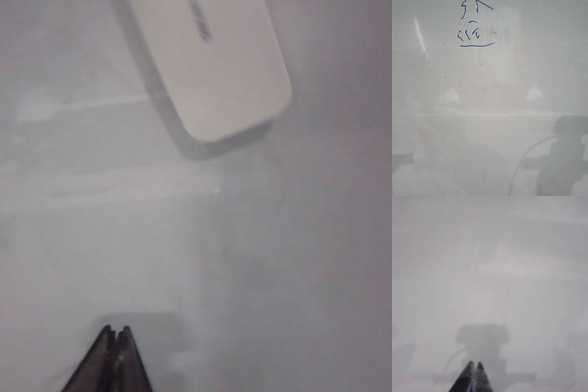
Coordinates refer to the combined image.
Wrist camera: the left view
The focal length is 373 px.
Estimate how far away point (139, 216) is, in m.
0.26
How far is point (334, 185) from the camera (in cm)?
23.6
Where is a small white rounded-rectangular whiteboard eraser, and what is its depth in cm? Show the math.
Pixel: (210, 62)
Endpoints: (160, 75), (275, 35)
Size in pixels = √((275 - 160)² + (75 - 35)²) = 122 px
Real size ≈ 6.4 cm
Depth = focal length × real size / size in pixels = 373 × 6.4 / 122 = 19.6 cm
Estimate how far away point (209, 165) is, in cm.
24.2
